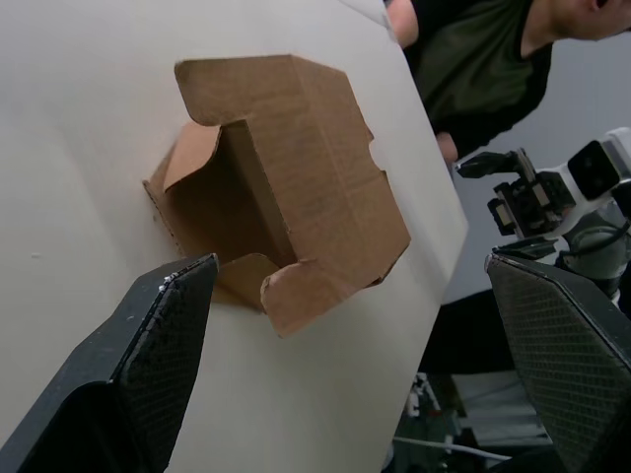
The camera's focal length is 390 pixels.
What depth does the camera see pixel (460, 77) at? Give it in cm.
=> About 92.7 centimeters.
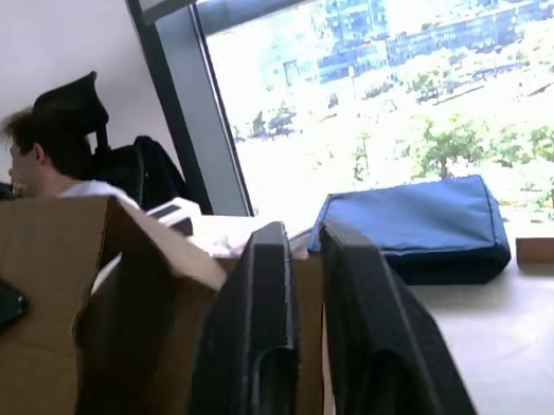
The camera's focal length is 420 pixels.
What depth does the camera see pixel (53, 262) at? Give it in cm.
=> About 16.3 centimeters.
